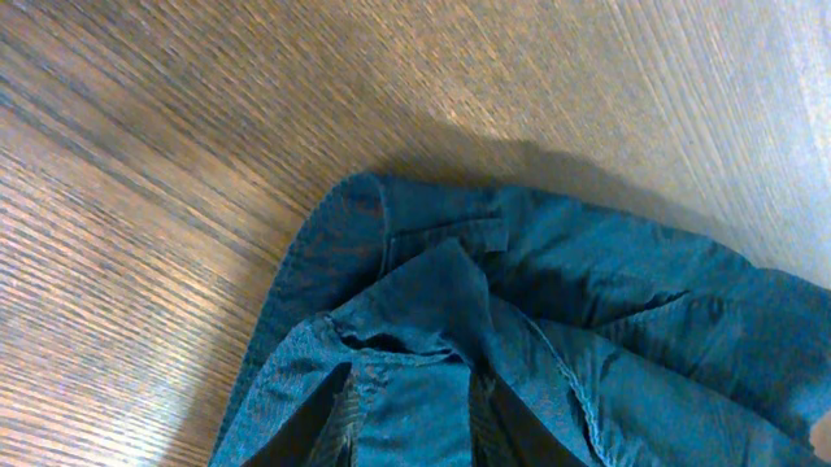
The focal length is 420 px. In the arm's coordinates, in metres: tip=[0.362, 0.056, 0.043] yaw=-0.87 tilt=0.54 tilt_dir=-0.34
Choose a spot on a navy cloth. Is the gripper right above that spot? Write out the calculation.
Navy cloth: pixel (656, 343)
Where the gripper would land: (348, 315)
Offset right in the image ≈ 0.182 m
Offset up in the image ≈ -0.053 m
Image right, in the arm's axes = (cos(yaw), sin(yaw)) = (cos(-0.87), sin(-0.87)) = (0.645, -0.764)
Image up, in the arm's axes = (-sin(yaw), cos(yaw)) = (0.764, 0.645)
Move = offset right × image right + offset up × image up = 0.182 × (0.645, -0.764) + (-0.053) × (0.764, 0.645) = (0.077, -0.173) m
Goal = tip + move = (0.362, 0.056) + (0.077, -0.173) = (0.439, -0.117) m
Length of the move = √(0.077² + (-0.173)²) = 0.189 m
Lined up (within 0.02 m)? 0.189 ≥ 0.02, so no
